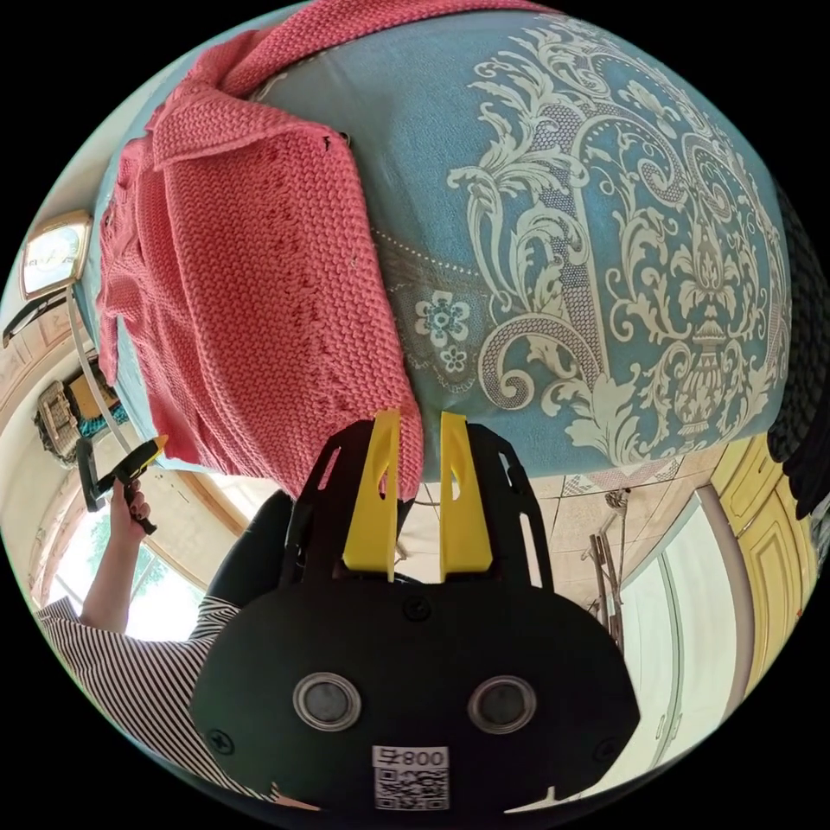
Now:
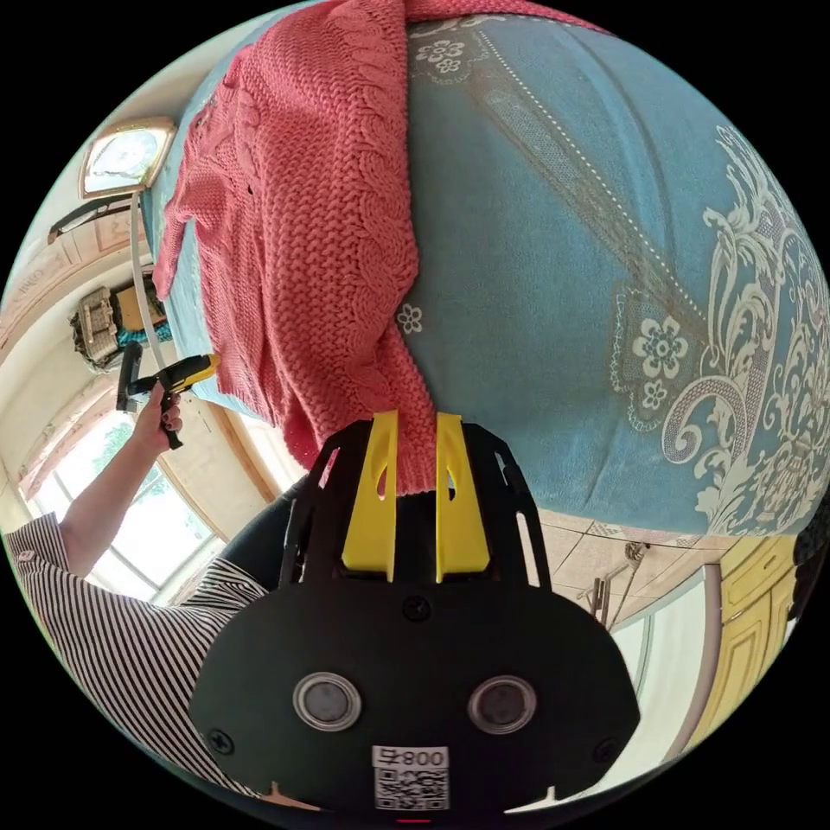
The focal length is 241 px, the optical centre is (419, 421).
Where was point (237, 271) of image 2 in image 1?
[162, 354]
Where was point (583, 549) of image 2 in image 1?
[566, 512]
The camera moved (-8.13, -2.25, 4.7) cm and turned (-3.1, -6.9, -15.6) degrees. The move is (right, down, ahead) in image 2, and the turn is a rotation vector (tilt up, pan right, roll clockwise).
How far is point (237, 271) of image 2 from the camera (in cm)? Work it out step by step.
Same point in image 1: (162, 354)
Lens distortion: too large to triangulate
Depth ≈ 19.1 cm
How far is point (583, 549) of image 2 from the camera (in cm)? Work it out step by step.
Same point in image 1: (566, 512)
Lens distortion: too large to triangulate
Depth ≈ 85.9 cm
